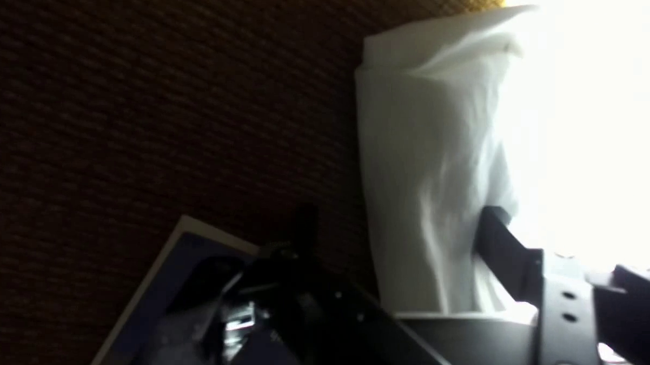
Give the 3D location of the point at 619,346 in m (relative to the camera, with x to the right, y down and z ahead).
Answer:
(0.085, 0.047, 0.114)

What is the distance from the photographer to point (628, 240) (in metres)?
0.21

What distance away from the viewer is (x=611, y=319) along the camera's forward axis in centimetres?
11.4

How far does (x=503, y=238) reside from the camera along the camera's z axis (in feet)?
0.47

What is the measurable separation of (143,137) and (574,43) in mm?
178

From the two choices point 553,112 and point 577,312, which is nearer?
point 577,312

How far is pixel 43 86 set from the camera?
0.12 meters

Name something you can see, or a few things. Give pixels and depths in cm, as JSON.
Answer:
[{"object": "cloth", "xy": [408, 151], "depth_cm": 14.2}]

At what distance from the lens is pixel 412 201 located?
145mm

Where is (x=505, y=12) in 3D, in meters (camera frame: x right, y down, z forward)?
(0.062, -0.058, 0.137)

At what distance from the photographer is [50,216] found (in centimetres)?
13.1

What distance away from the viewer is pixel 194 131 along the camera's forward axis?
137mm

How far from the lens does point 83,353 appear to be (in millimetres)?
148

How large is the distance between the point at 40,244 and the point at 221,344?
0.08 metres

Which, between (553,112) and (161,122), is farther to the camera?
(553,112)

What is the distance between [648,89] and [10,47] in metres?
0.26

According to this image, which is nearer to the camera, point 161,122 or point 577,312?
point 577,312
